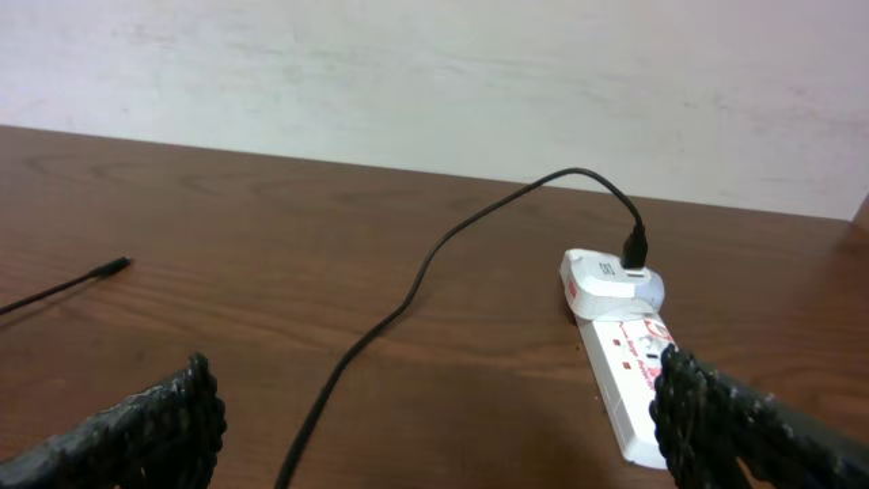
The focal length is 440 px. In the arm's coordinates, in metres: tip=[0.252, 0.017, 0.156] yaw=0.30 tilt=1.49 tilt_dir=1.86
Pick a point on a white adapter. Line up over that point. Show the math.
White adapter: at (614, 294)
Going straight down, the gripper lands: below the picture
Offset right in the picture: about 0.143 m
Offset up in the picture: about 0.200 m
Picture right, in the arm's axes = (cos(yaw), sin(yaw)) = (cos(0.30), sin(0.30)) = (0.955, 0.296)
Picture up, in the arm's axes = (-sin(yaw), cos(yaw)) = (-0.296, 0.955)
Move = offset right * picture right + offset up * picture up = 0.143 * (0.955, 0.296) + 0.200 * (-0.296, 0.955) = (0.077, 0.233) m
Target = tip + move = (0.252, 0.017) + (0.077, 0.233) = (0.329, 0.250) m
Distance to move = sqrt(0.077^2 + 0.233^2) = 0.245 m
Already lined up (within 0.02 m)? 0.245 >= 0.02, so no
